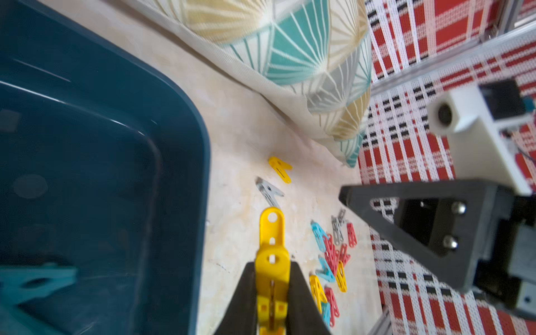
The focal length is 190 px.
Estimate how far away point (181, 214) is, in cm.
14.3
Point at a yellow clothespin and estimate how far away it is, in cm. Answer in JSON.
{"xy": [270, 290], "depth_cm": 7.2}
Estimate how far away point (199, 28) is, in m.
0.145
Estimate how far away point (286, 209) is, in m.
0.313
